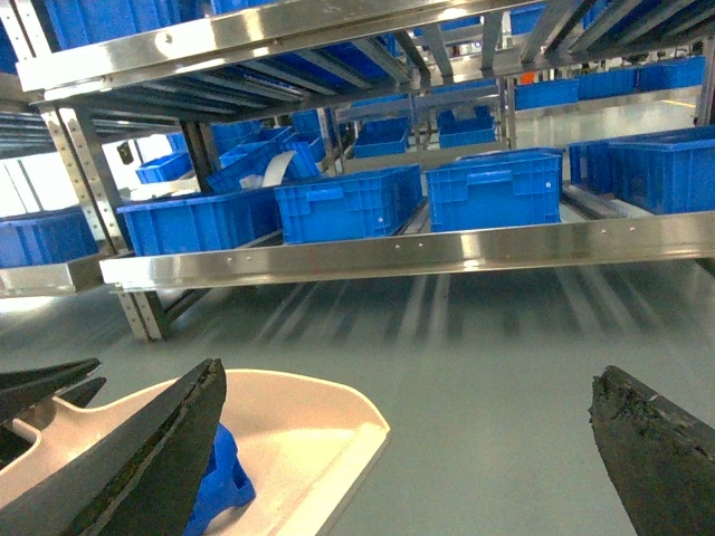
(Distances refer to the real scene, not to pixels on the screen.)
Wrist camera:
- distance between point (232,223) and point (489,191): 70.8cm
- line length point (203,101) to point (641,332): 159.8cm
- distance point (651,213) to point (54,97): 159.7cm
- camera depth of point (651,213): 111.6cm
- point (489,191) distance from lens: 109.1cm
- point (232,223) depth estimate: 127.1cm
- point (203,101) range from camera: 163.5cm
